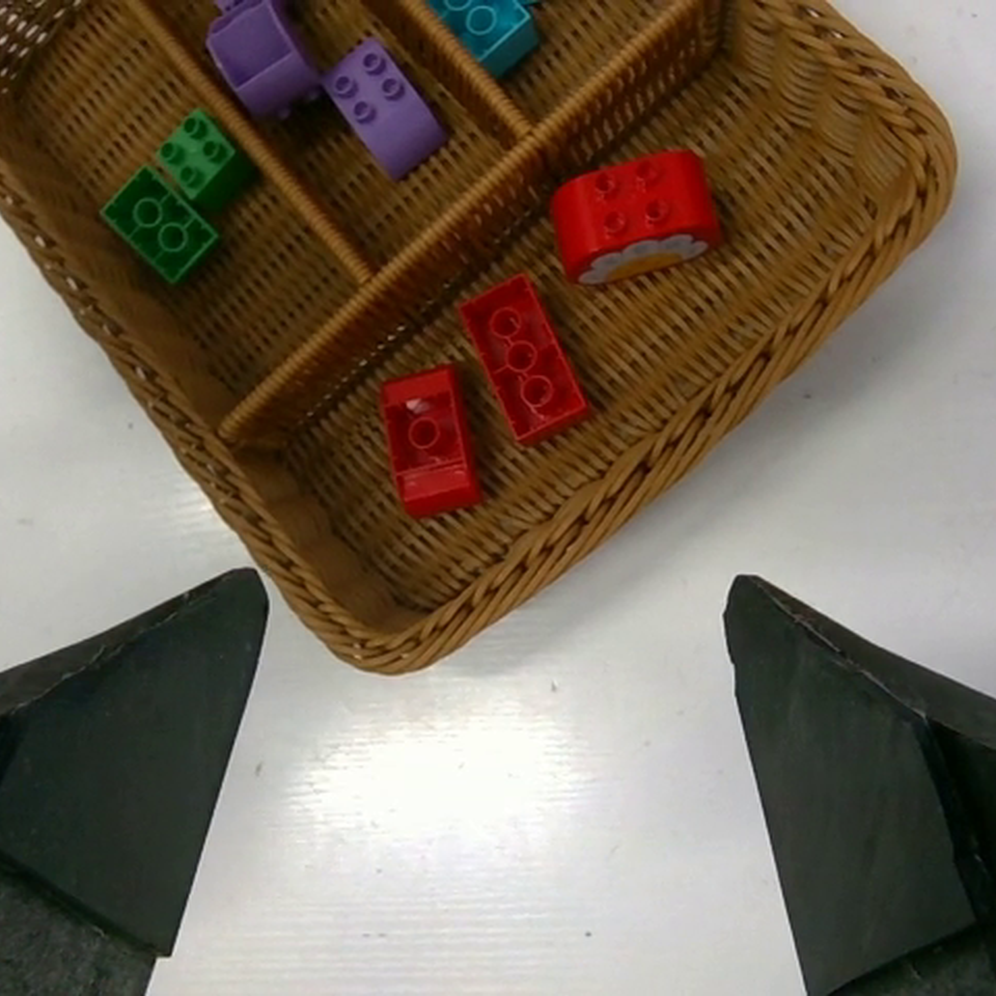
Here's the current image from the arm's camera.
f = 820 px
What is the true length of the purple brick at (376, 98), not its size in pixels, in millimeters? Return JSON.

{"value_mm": 56}

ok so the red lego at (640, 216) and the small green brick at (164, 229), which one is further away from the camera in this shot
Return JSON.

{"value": "small green brick"}

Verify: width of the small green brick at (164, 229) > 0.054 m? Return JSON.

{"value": false}

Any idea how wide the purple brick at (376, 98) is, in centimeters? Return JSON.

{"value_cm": 3.1}

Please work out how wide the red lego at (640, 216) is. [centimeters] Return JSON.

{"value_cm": 6.0}

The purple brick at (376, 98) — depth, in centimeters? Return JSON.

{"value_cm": 35.7}

